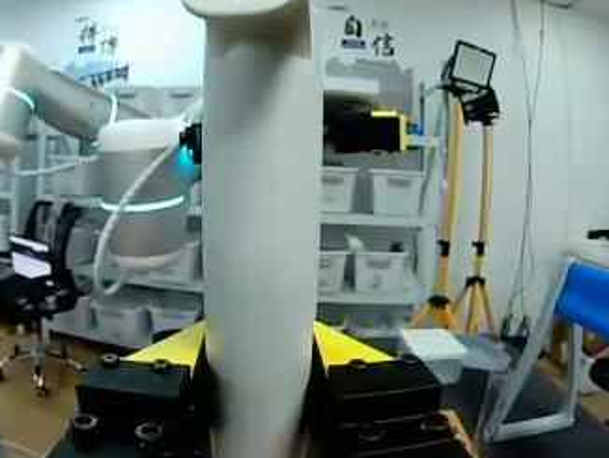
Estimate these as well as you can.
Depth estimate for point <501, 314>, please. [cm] 255.3
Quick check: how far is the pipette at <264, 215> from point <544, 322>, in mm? 517
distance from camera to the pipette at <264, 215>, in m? 0.076
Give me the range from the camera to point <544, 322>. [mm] 449
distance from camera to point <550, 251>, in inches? 99.3
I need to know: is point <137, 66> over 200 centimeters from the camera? Yep.
